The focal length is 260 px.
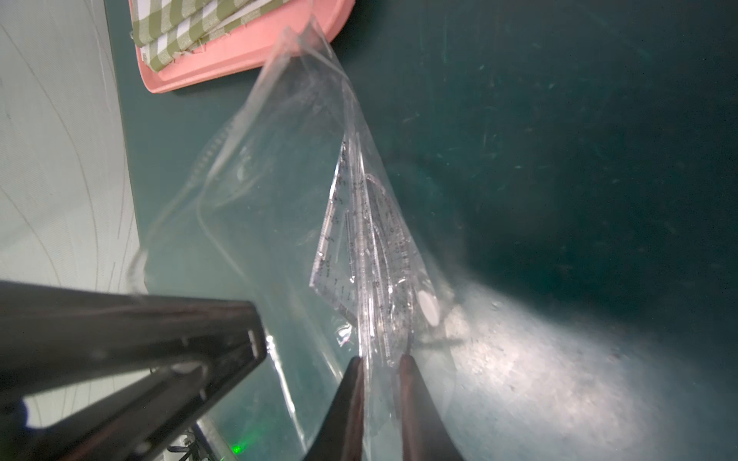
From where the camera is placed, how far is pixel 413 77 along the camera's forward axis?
0.124 metres

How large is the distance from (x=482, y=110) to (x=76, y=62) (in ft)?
1.850

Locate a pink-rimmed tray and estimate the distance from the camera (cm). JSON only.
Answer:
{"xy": [239, 56], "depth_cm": 19.3}

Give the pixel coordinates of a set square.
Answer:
(335, 256)

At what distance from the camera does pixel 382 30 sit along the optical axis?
0.426 feet

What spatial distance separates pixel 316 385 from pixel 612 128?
0.758 ft

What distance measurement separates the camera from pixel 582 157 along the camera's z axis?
9.2cm

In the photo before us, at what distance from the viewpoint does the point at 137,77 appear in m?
0.347

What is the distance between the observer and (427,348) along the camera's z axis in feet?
0.448

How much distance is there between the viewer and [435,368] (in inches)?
5.38

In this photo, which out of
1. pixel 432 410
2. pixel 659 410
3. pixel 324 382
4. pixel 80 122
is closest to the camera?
pixel 432 410

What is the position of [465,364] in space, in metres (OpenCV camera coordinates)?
(0.046, 0.065, 0.130)

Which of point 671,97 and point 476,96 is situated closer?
point 671,97

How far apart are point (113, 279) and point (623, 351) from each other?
2.164ft

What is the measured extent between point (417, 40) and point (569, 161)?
8.2cm

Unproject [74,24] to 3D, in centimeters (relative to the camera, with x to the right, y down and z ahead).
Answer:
(-41.7, -26.1, 35.9)

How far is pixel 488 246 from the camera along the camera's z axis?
11.5 centimetres

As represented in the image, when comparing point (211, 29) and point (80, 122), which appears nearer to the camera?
point (211, 29)

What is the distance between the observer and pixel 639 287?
8.8cm
